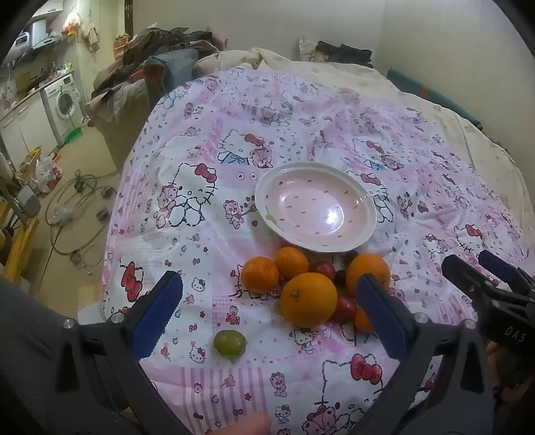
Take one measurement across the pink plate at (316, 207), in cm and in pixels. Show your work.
Actual size ≈ 20.0 cm
Opposite edges: (255, 185), (375, 228)
Apparent size = √((375 − 255)² + (228 − 185)²) = 127 px
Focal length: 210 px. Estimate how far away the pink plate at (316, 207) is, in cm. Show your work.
Depth = focal length × actual size ÷ apparent size = 210 × 20.0 ÷ 127 = 33.1 cm
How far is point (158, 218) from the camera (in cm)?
26.6
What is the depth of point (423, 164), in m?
0.416
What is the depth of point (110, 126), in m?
0.595
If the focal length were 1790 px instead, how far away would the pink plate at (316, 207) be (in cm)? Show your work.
Depth = focal length × actual size ÷ apparent size = 1790 × 20.0 ÷ 127 = 281.9 cm
